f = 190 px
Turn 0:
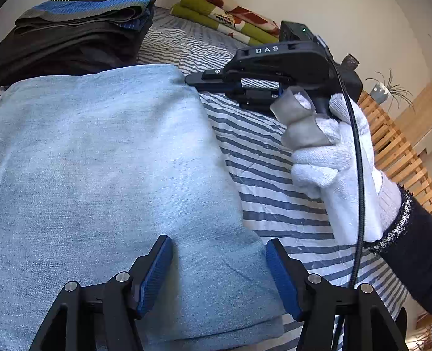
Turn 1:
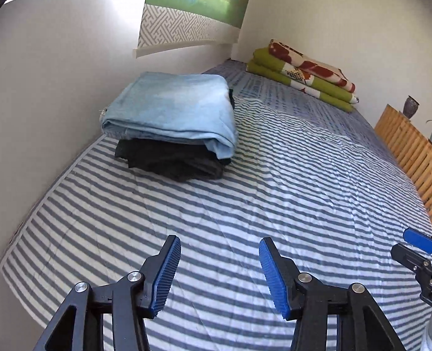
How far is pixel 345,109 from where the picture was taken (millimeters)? Approximately 1398 mm.
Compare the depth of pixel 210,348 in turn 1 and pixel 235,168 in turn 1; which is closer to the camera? Pixel 210,348 in turn 1 is nearer.
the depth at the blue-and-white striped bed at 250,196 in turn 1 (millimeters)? Maybe 420 mm.
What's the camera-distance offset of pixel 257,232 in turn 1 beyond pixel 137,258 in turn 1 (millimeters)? Pixel 257,232 in turn 1 sits 81 mm further back.
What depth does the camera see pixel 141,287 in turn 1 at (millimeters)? About 69 mm.
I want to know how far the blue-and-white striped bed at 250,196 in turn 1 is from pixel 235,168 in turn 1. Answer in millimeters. I get 96 mm.
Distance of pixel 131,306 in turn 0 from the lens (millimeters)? Its depth is about 59 mm.
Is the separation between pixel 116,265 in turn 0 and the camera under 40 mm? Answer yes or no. No.
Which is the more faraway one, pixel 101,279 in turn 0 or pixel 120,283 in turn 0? pixel 101,279 in turn 0
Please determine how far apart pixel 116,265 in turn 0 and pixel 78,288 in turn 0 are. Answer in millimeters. About 45 mm, straight-line.
